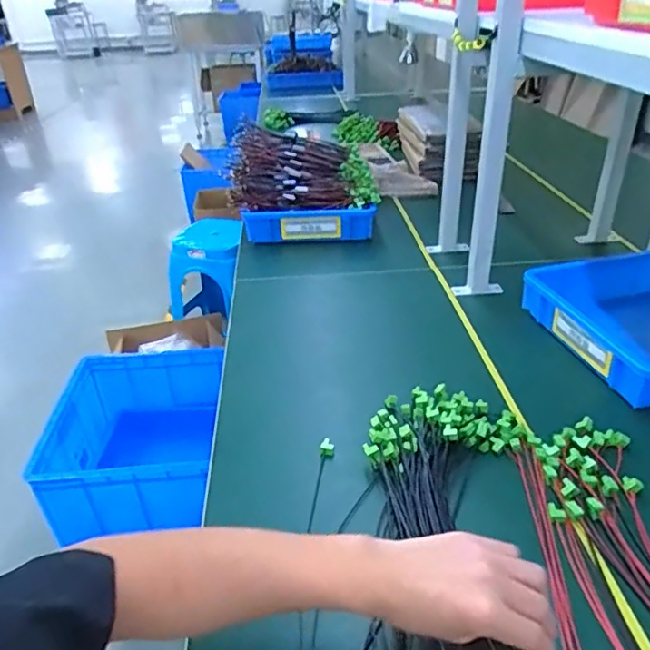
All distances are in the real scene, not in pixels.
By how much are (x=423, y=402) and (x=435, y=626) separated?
32.3 centimetres

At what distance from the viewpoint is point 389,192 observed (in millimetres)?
1471

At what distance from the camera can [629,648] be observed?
474mm

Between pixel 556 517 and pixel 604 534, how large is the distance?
0.152ft

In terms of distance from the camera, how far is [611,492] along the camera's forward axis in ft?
1.97

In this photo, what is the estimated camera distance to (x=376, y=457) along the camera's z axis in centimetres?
64.7

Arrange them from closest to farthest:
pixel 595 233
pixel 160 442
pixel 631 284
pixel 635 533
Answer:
pixel 635 533 → pixel 631 284 → pixel 595 233 → pixel 160 442

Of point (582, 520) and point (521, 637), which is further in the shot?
point (582, 520)

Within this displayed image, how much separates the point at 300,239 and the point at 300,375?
32.6 cm

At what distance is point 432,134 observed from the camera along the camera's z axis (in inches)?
59.96

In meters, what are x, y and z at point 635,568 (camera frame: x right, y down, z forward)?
(0.298, 0.234, 0.534)

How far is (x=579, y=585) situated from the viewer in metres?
0.52

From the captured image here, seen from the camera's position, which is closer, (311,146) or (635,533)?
(635,533)

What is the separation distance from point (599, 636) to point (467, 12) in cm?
96.0

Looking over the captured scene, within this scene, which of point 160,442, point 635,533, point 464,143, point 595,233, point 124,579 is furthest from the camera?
point 160,442

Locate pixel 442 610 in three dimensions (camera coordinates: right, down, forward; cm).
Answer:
(8.6, 20.8, 40.5)

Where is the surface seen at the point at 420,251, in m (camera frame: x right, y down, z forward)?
(0.199, -0.152, 1.159)

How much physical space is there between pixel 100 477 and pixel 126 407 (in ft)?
1.12

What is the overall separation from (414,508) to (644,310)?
0.63m

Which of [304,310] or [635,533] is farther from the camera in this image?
[304,310]

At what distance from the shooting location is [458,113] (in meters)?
1.03

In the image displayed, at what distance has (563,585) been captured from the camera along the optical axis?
0.52 meters

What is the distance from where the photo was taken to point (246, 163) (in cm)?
125.7
